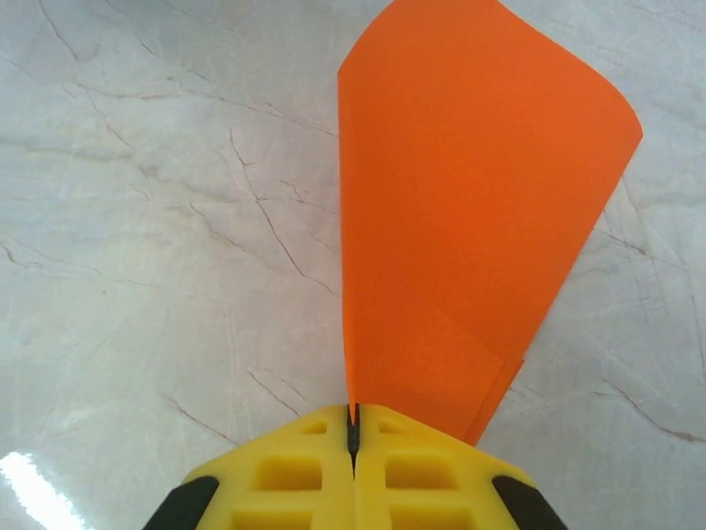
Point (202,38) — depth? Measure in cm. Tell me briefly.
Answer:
The range from the camera to point (202,38) is 16.9 centimeters.
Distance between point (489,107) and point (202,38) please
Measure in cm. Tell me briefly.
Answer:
As the crow flies, point (489,107) to point (202,38) is 11.3 centimeters.
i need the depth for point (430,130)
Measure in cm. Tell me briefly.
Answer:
From the viewpoint of this photo, point (430,130) is 15.0 centimeters away.
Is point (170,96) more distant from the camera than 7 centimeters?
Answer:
Yes.
